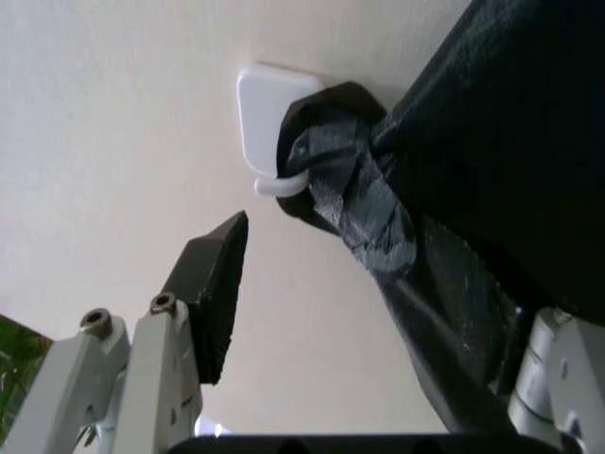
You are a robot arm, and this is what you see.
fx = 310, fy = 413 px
Please estimate how far the spot at pixel (261, 325) lies from the hook located at (269, 104). Report lengths in cm.
=> 18.7 centimeters
Distance of the spot at pixel (182, 126) relative to the spot at pixel (162, 68) (cm)?
=> 2.8 centimeters
What's the depth to the spot at pixel (261, 325) (cm)?
=> 30.0 centimeters
Find the distance between the spot at pixel (162, 68) and the camera. Report lengths in cm.
=> 17.1 centimeters
Please tell me whether the hook located at (269, 104) or the spot at pixel (427, 252) is farther from the camera.
=> the hook located at (269, 104)
In terms of depth, which comes first from the camera: the spot at pixel (37, 154) or the spot at pixel (94, 110)?
=> the spot at pixel (94, 110)
